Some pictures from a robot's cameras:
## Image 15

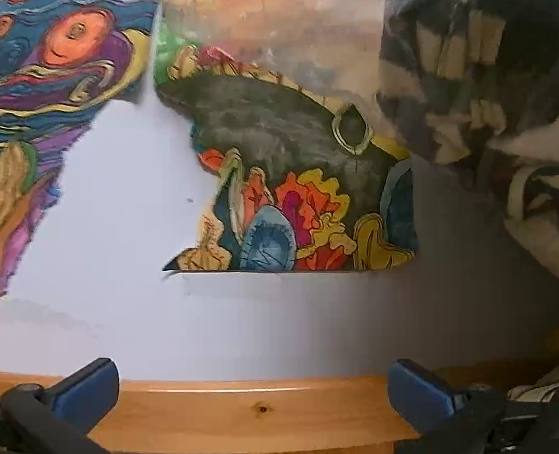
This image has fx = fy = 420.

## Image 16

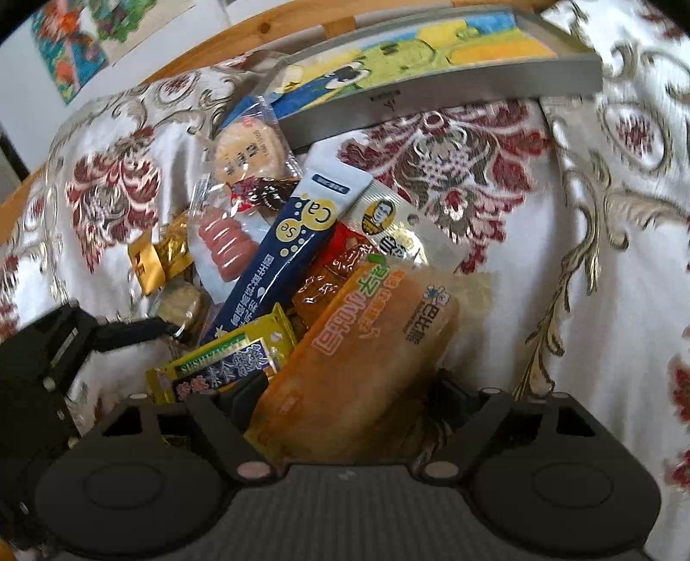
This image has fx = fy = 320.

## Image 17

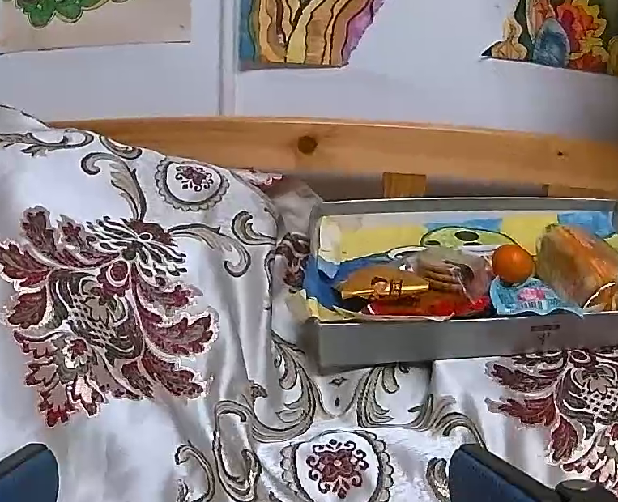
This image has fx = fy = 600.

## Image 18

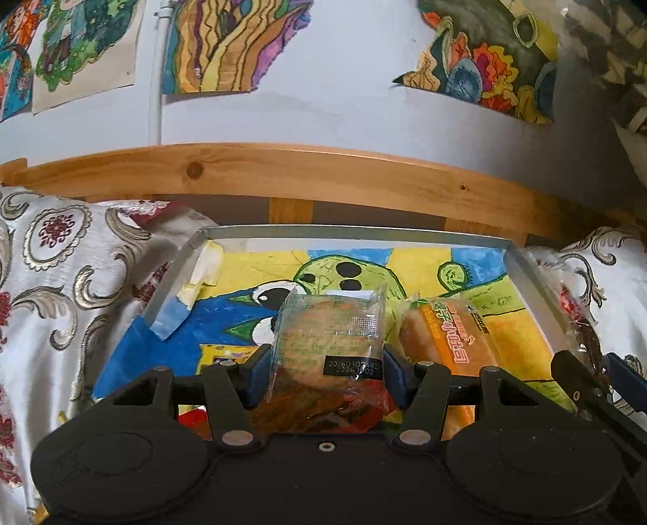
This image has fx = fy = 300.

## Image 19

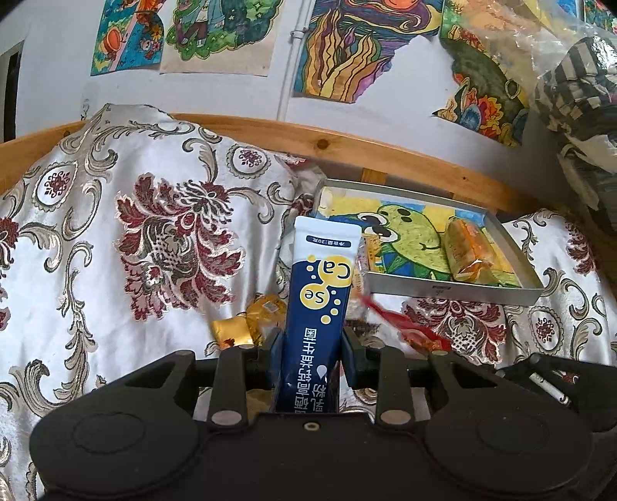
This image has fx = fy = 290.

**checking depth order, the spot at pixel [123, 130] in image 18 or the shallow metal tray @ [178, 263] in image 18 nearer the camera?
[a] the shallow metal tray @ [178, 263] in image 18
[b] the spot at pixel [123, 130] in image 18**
[a] the shallow metal tray @ [178, 263] in image 18

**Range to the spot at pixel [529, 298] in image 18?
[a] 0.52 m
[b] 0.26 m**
[b] 0.26 m

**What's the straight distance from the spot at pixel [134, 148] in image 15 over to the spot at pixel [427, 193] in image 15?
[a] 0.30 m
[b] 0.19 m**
[a] 0.30 m

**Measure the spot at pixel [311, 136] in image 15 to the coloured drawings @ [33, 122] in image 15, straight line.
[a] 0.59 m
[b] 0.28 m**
[b] 0.28 m

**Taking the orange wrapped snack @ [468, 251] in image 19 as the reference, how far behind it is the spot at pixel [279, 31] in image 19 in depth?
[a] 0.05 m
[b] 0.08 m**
[b] 0.08 m

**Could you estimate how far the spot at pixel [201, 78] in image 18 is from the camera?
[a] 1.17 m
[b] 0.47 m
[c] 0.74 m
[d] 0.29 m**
[d] 0.29 m

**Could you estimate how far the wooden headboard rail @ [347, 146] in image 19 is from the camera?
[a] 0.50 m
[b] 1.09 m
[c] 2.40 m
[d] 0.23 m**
[a] 0.50 m

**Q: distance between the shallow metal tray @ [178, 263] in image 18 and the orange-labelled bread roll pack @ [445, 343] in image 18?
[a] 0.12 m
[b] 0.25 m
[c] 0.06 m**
[b] 0.25 m

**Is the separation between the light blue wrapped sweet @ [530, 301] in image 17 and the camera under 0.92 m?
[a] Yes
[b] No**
[a] Yes

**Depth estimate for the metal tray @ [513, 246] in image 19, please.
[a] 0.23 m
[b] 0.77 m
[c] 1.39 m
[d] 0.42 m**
[d] 0.42 m

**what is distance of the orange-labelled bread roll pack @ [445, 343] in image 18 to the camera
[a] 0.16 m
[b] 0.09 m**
[a] 0.16 m

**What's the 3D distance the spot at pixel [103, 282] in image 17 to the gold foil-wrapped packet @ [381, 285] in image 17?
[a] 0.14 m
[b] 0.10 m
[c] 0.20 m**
[c] 0.20 m

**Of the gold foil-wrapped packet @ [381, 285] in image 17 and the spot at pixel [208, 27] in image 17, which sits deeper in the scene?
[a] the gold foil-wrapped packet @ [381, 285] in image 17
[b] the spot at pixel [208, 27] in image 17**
[b] the spot at pixel [208, 27] in image 17

